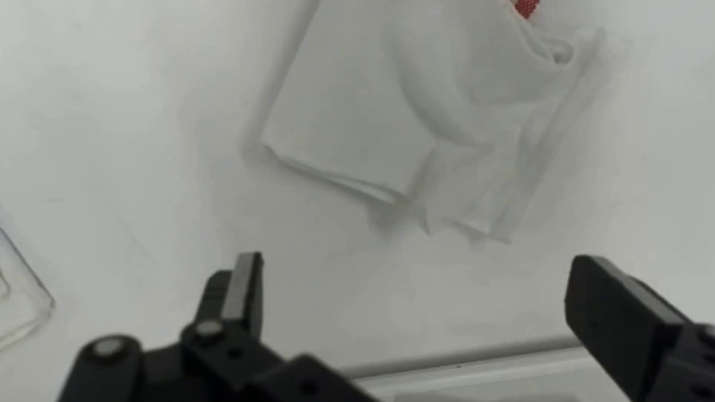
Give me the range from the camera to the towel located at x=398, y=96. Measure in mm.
Looks like 351mm.
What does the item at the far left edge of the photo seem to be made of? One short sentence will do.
It seems to be made of clear plastic or glass.
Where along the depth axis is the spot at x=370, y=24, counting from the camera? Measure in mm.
The camera is 334mm from the spot at x=370, y=24.
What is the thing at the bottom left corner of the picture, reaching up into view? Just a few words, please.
A black gripper finger
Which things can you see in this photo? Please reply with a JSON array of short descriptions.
["crumpled white cloth", "small red object partly in view", "clear object at the left edge", "two black gripper fingers", "white surface", "pale raised edge at the bottom"]
